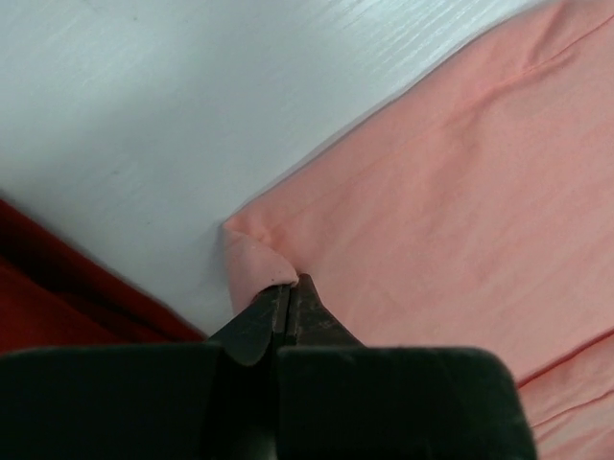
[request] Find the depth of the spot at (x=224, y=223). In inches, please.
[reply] Looks like 5.4 inches.
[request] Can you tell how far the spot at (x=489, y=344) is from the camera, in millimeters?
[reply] Close to 185 millimeters.
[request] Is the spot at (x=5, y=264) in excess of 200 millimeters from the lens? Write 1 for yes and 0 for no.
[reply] 0
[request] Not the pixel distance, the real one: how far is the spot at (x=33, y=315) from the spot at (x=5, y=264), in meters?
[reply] The distance is about 0.019 meters.
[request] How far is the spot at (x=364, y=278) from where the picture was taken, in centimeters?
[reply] 15.6 centimeters, roughly.
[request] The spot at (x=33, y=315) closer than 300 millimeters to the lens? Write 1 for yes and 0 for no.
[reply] 1
